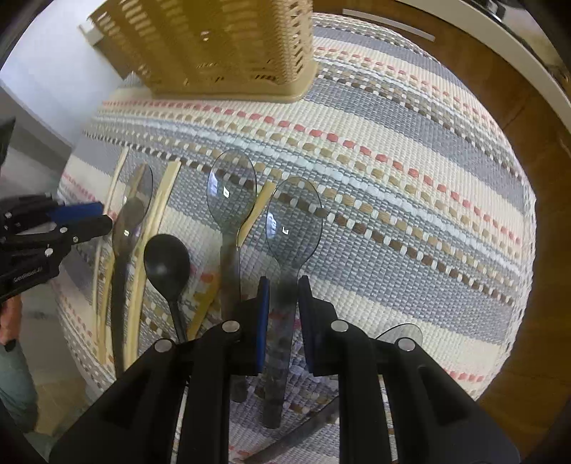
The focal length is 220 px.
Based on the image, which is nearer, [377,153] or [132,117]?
[377,153]

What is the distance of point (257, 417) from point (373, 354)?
11.4 centimetres

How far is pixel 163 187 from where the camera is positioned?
155 millimetres

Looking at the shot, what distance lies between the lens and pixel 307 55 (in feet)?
0.445

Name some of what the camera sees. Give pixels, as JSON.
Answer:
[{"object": "clear spoon", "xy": [294, 217]}]

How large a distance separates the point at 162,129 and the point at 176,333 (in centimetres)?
18.3

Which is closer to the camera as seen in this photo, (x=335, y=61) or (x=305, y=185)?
(x=305, y=185)

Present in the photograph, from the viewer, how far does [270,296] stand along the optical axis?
131mm

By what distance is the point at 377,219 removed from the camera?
0.438ft

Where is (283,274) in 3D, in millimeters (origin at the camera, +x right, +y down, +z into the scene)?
(-1, 26, 134)

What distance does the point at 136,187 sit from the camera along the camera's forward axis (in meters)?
0.163

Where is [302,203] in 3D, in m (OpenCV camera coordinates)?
(0.011, -0.019, 0.141)

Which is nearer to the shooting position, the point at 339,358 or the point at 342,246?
the point at 339,358

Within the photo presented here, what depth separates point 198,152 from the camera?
0.160 m

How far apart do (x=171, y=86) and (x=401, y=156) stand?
223mm

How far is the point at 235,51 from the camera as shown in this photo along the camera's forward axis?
0.377 ft

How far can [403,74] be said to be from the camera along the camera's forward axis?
0.517ft

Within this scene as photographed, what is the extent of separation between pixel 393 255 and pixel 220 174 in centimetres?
13.3
